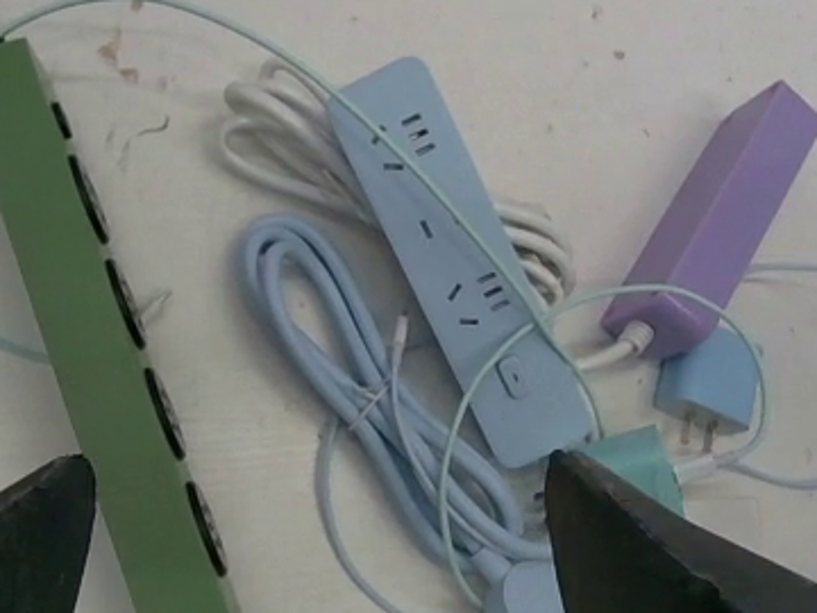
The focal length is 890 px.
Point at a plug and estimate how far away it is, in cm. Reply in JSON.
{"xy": [706, 389], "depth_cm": 40.8}
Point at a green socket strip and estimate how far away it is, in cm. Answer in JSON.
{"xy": [157, 516], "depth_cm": 29.7}
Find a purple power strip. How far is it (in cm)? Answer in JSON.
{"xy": [702, 248], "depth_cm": 40.0}
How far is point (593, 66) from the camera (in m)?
0.47
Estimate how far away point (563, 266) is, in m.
0.40
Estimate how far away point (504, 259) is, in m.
0.36
